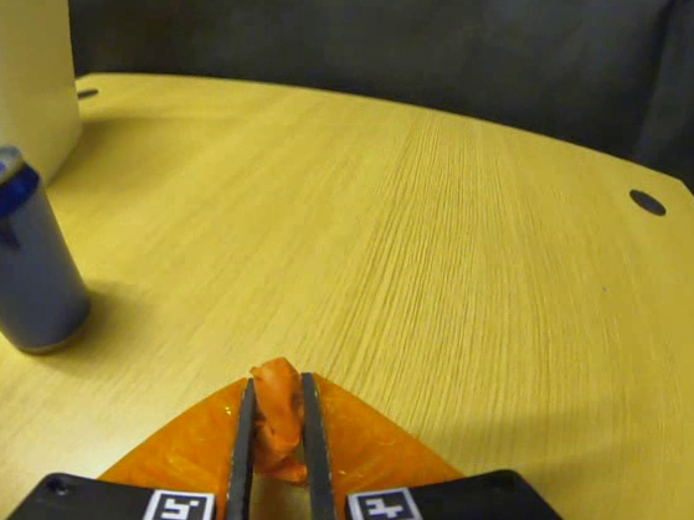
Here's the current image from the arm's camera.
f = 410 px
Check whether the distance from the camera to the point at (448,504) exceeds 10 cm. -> No
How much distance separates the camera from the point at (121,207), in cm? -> I'd estimate 26.6 cm.
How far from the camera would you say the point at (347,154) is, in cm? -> 37.1 cm from the camera.
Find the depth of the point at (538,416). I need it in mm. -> Its depth is about 175 mm.
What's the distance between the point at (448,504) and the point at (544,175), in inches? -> Around 16.3 in.
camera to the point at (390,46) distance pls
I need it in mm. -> About 523 mm from the camera.
